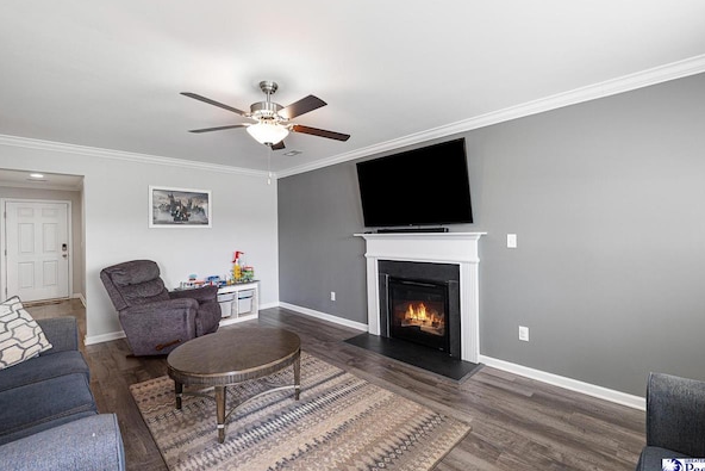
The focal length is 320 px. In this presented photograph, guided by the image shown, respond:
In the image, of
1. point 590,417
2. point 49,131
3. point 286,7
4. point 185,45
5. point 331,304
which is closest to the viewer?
point 286,7

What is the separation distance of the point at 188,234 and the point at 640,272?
514cm

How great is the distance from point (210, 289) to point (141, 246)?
116 cm

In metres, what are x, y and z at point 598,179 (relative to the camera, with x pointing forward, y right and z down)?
(2.48, 1.91, -0.44)

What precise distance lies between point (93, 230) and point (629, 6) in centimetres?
528

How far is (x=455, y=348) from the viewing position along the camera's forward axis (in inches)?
130

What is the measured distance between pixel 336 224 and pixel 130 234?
271cm

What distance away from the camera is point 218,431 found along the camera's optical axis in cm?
207

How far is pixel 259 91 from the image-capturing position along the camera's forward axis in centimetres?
244

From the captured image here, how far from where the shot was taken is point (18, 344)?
209 cm

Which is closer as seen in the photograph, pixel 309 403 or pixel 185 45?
pixel 185 45

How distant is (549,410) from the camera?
2.34 meters

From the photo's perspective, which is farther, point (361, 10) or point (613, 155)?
point (613, 155)

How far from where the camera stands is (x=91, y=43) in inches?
72.0

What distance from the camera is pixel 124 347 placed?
3.80 metres

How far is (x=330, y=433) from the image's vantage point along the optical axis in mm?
2118

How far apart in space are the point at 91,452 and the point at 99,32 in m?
1.97

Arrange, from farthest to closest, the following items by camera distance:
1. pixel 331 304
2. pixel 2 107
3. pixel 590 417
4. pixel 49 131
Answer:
pixel 331 304, pixel 49 131, pixel 2 107, pixel 590 417

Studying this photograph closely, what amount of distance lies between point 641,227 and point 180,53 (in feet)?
10.8

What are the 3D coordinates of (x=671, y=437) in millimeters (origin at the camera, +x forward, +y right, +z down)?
(1308, 1287, 811)

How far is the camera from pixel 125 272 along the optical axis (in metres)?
3.74

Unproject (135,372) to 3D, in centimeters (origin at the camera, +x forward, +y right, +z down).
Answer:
(311, -205, 129)
